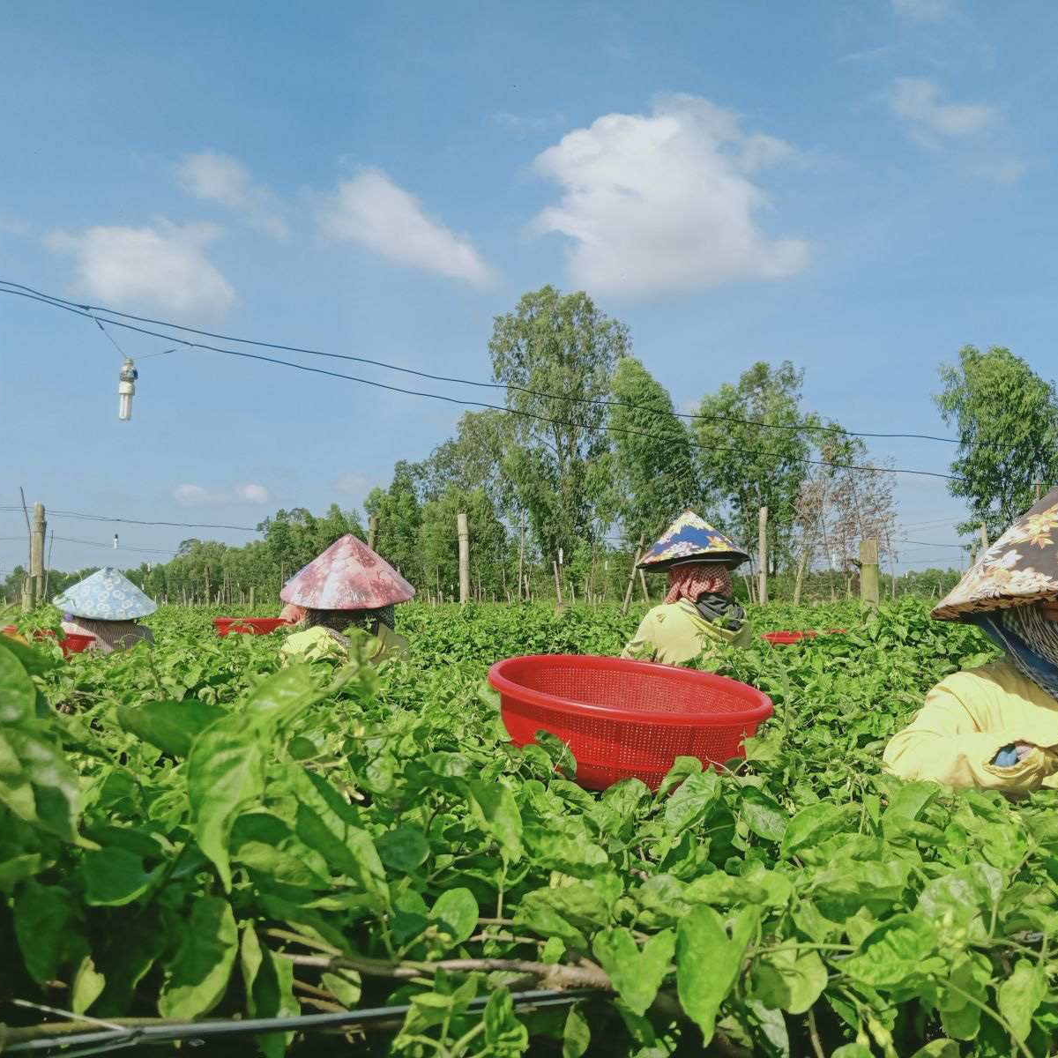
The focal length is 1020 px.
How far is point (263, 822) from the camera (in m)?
0.734
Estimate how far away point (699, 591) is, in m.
3.583
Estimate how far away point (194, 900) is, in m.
0.741
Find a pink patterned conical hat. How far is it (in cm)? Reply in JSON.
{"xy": [346, 580], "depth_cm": 314.0}
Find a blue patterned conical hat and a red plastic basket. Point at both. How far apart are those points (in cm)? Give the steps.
Blue patterned conical hat: at (692, 545), depth ≈ 358.0 cm
Red plastic basket: at (627, 711), depth ≈ 144.3 cm
Gap in the image plane ≈ 38.9 cm
Depth gap = 358.0 - 144.3 = 213.7 cm
Total distance = sqrt(gap in the image plane^2 + depth gap^2) = sqrt(38.9^2 + 213.7^2) = 217.2 cm
